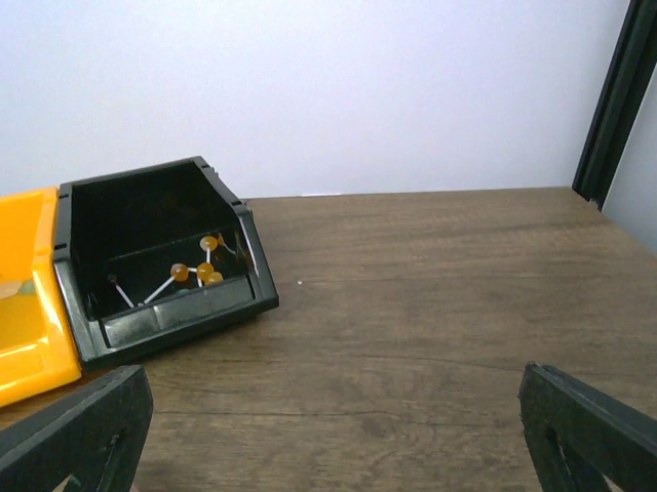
Should you shift left or right to be lined up with the orange bin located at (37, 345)?
=> left
What distance along the pointing axis separates the jaws from the orange bin? Answer in centimeters.
=> 10.3cm
